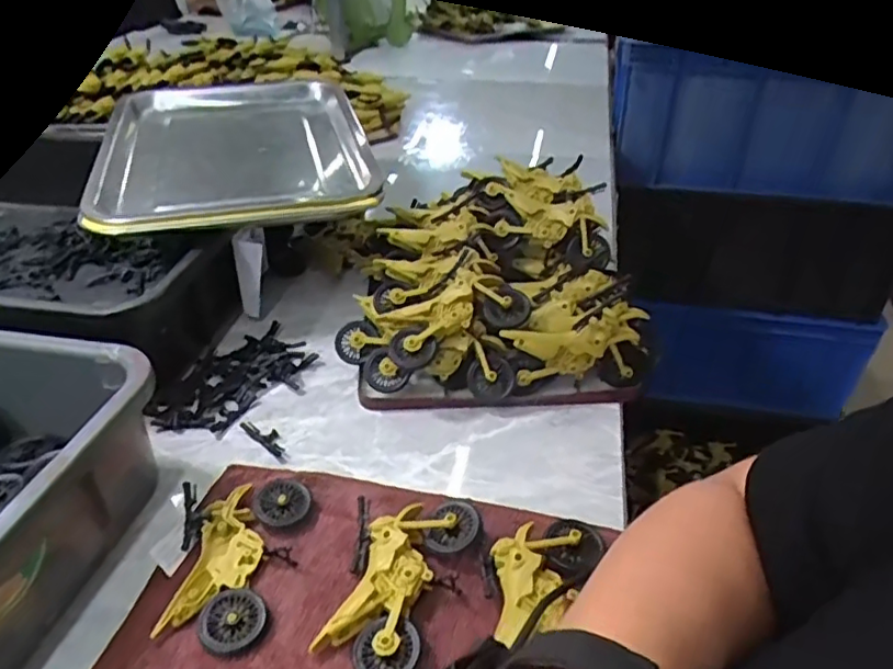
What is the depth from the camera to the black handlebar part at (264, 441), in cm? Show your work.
Edge pixels: (240, 423), (286, 461)
Actual size across the line of sight ≈ 4.6 cm
Size in pixels = sqrt((286 - 240)^2 + (461 - 423)^2) = 60 px
Focal length ≈ 660 px
Distance = focal length * actual size / size in pixels = 660 * 4.6 / 60 = 50.6 cm
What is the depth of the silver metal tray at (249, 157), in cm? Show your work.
Edge pixels: (81, 197), (384, 176)
Actual size across the line of sight ≈ 32.1 cm
Size in pixels = sqrt((384 - 81)^2 + (197 - 176)^2) = 304 px
Distance = focal length * actual size / size in pixels = 660 * 32.1 / 304 = 69.7 cm
